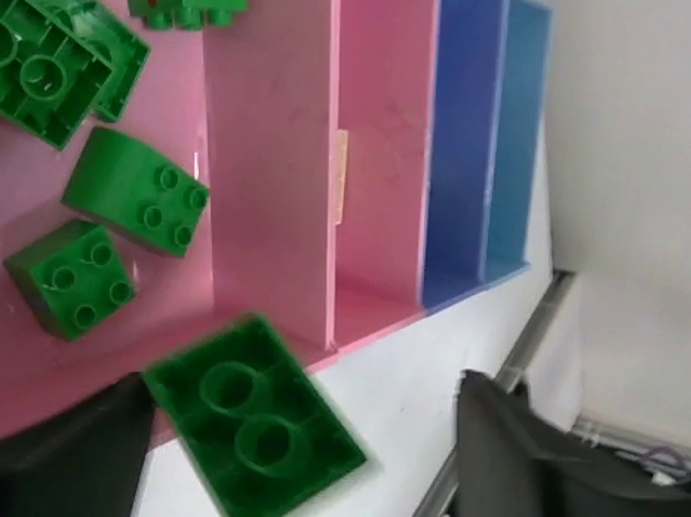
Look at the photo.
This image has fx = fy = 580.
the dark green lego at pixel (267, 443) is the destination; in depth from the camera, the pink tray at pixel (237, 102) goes closer
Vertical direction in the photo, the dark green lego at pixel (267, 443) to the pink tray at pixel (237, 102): up.
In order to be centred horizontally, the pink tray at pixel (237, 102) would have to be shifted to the right.
